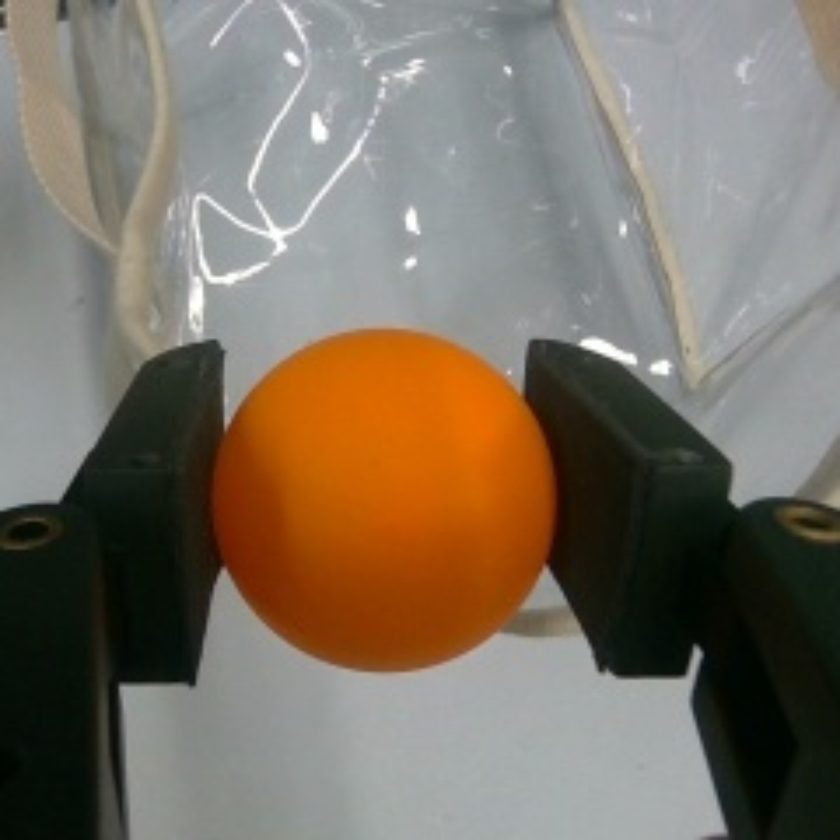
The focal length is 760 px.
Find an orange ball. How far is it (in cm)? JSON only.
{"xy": [386, 467], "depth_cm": 8.8}
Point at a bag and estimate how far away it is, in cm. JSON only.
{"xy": [652, 183], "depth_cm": 34.1}
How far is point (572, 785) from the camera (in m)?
0.30
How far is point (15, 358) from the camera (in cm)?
35.8
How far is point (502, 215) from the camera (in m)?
0.35
